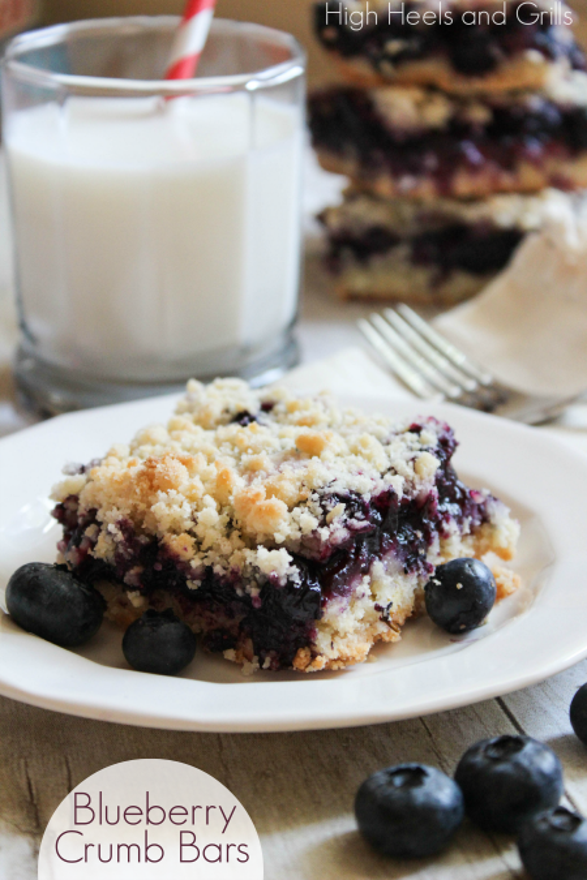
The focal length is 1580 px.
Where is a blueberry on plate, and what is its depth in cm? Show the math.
Location: (408, 810)
Endpoints: (355, 812), (463, 807)
Size in pixels = √((463 − 355)² + (812 − 807)²) = 108 px
Real size ≈ 1.6 cm
Depth = focal length × real size ÷ size in pixels = 1580 × 1.6 ÷ 108 = 23.4 cm
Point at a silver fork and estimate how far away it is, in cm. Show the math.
Location: (450, 370)
Endpoints: (359, 323), (552, 417)
Size in pixels = √((552 − 359)² + (417 − 323)²) = 215 px
Real size ≈ 5.3 cm
Depth = focal length × real size ÷ size in pixels = 1580 × 5.3 ÷ 215 = 38.9 cm
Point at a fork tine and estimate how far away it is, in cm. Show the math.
Location: (445, 346)
Endpoints: (397, 307), (492, 383)
Size in pixels = √((492 − 397)² + (383 − 307)²) = 122 px
Real size ≈ 3.1 cm
Depth = focal length × real size ÷ size in pixels = 1580 × 3.1 ÷ 122 = 40.1 cm
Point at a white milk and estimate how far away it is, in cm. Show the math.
Location: (154, 228)
Endpoints: (18, 280), (300, 171)
Size in pixels = √((300 − 18)² + (280 − 171)²) = 302 px
Real size ≈ 7.0 cm
Depth = focal length × real size ÷ size in pixels = 1580 × 7.0 ÷ 302 = 36.6 cm
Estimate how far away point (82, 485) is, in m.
0.29
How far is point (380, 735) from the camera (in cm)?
26.4
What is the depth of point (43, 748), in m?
0.26
